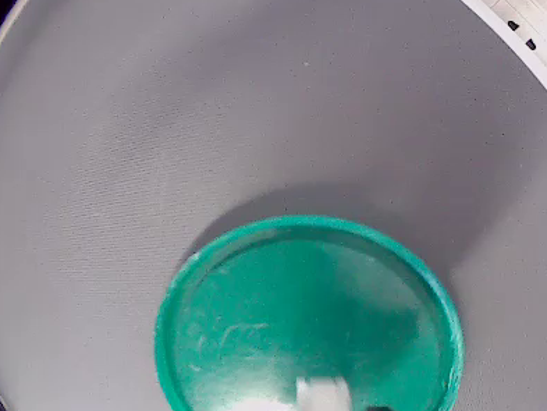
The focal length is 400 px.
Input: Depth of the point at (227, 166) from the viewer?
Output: 10.0 cm
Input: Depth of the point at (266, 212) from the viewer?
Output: 9.9 cm
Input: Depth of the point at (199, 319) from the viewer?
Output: 9.9 cm
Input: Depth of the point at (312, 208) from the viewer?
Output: 9.8 cm
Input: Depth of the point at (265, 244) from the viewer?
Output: 9.7 cm
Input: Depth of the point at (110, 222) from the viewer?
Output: 10.4 cm
